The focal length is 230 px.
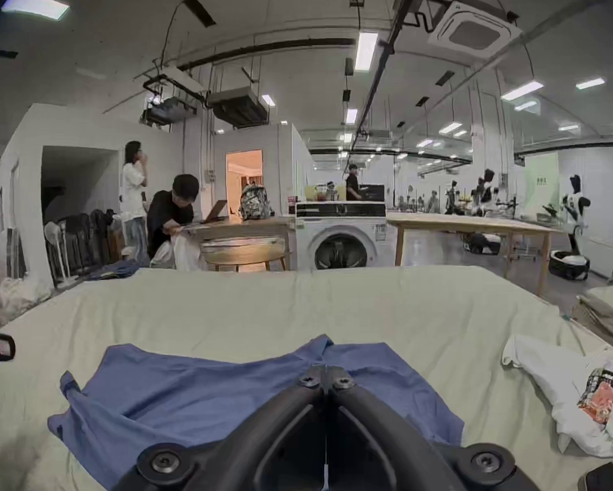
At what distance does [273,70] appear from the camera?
5.97 meters

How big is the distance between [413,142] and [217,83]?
6904mm

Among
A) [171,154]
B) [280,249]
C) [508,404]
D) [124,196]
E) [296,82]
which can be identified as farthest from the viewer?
[296,82]

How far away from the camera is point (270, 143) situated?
20.607 feet

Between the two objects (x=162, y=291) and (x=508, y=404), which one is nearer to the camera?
(x=508, y=404)

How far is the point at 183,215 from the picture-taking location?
5.773 feet

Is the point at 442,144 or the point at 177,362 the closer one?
the point at 177,362

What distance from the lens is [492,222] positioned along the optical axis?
1.52 m

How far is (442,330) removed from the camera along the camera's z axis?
460 millimetres

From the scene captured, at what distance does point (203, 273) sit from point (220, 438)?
2.789 feet

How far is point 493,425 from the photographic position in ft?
0.62

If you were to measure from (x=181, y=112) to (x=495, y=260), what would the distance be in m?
7.72

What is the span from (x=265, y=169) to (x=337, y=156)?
2967 mm

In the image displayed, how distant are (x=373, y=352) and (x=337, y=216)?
1.15 meters

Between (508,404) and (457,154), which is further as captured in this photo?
(457,154)

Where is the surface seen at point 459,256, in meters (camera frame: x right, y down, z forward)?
(2.833, 0.157, 3.692)

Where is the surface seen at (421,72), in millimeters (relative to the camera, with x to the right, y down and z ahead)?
(3528, -5709, 5600)

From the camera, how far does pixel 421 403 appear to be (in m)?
0.27

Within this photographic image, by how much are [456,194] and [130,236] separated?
8.44 meters

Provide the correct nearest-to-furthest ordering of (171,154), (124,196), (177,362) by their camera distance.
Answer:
(177,362) < (124,196) < (171,154)

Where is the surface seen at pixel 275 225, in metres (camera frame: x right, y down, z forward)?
(-0.227, -0.148, 1.666)

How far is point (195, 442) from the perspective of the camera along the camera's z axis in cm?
22.1

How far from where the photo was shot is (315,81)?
6.92m
